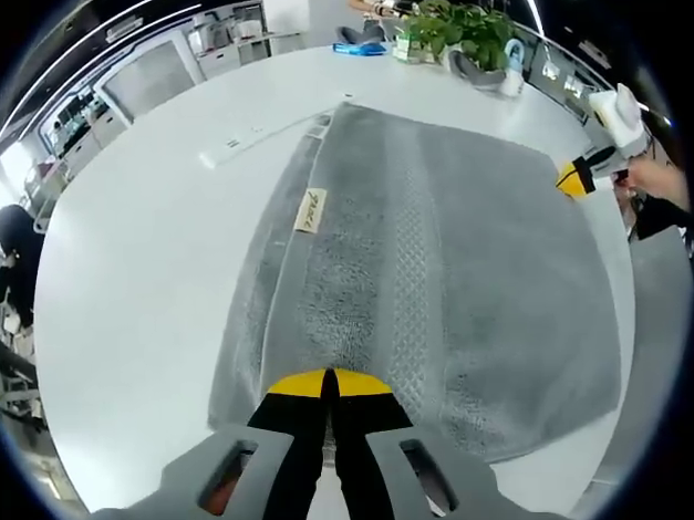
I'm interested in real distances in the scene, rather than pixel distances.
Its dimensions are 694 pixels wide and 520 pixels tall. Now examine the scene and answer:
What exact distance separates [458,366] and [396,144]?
0.675ft

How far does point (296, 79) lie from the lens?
1.251ft

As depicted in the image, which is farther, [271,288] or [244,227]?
[244,227]

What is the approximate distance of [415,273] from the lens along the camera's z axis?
0.144m

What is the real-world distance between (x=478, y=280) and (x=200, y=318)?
192 mm

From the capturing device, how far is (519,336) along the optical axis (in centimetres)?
11.8

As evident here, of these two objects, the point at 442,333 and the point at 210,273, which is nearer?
the point at 442,333

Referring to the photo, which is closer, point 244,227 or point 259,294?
point 259,294

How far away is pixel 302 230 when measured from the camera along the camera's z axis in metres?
0.162

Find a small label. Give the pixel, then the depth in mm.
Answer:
[310, 210], 171 mm

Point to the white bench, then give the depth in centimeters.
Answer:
(148, 270), 15.3 centimeters

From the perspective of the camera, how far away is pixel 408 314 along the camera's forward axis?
0.427 ft

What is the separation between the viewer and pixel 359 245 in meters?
0.155

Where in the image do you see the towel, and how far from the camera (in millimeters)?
(437, 270), 145 millimeters

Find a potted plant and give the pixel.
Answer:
(465, 33)

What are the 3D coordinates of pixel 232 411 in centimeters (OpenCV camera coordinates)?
(-6.5, 8.8, 10.3)

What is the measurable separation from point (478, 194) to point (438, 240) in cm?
7.7

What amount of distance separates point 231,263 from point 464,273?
163 mm

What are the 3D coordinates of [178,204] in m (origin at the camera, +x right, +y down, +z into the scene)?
(-0.173, -0.059, 0.192)

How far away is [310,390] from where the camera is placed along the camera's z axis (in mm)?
83

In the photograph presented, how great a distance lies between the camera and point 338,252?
0.153m

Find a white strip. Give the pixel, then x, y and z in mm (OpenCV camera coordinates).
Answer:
(254, 138), at (-112, -149, 244)
